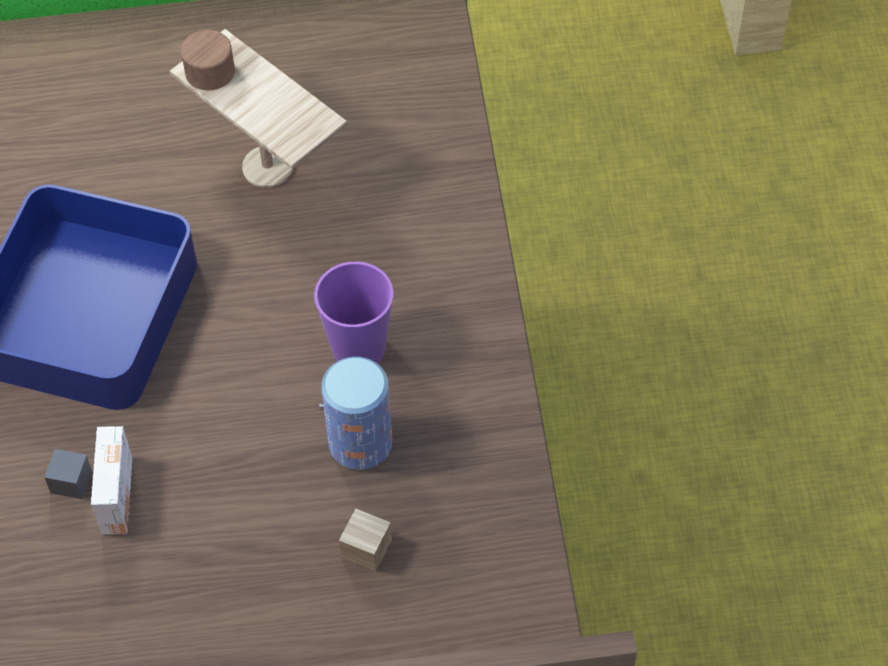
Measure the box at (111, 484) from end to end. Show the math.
True size: about 10.8 cm
Edge pixels: (108, 534), (115, 426)
Size in pixels = sqrt((115 - 108)^2 + (534 - 426)^2) = 108 px
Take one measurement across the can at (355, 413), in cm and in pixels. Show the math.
True size: about 6.4 cm
Edge pixels: (325, 416), (389, 410)
Size in pixels = sqrt((389 - 325)^2 + (416 - 410)^2) = 64 px
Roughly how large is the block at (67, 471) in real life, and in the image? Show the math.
True size: about 4.5 cm
Edge pixels: (63, 495), (72, 452)
Size in pixels = sqrt((72 - 63)^2 + (495 - 452)^2) = 44 px
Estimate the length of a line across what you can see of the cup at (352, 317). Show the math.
True size: about 9.8 cm
Edge pixels: (351, 356), (355, 262)
Size in pixels = sqrt((355 - 351)^2 + (356 - 262)^2) = 94 px
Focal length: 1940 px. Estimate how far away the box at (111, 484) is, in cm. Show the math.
Distance from the camera = focal length * true size / size in pixels = 1940 * 10.8 / 108 = 194.0 cm
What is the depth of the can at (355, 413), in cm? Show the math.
Distance from the camera = focal length * true size / size in pixels = 1940 * 6.4 / 64 = 194.0 cm
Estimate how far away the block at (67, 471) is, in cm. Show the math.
Distance from the camera = focal length * true size / size in pixels = 1940 * 4.5 / 44 = 198.4 cm
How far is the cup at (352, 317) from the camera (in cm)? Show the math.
Distance from the camera = focal length * true size / size in pixels = 1940 * 9.8 / 94 = 202.3 cm
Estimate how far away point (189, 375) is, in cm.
206.5
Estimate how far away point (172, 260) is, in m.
2.142
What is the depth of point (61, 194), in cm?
212.9
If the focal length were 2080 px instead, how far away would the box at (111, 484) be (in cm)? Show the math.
Distance from the camera = focal length * true size / size in pixels = 2080 * 10.8 / 108 = 208.0 cm
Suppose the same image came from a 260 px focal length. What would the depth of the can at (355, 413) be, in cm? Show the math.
Distance from the camera = focal length * true size / size in pixels = 260 * 6.4 / 64 = 26.0 cm
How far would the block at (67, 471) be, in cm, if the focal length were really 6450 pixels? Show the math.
Distance from the camera = focal length * true size / size in pixels = 6450 * 4.5 / 44 = 659.7 cm
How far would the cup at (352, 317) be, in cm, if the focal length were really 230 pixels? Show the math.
Distance from the camera = focal length * true size / size in pixels = 230 * 9.8 / 94 = 24.0 cm
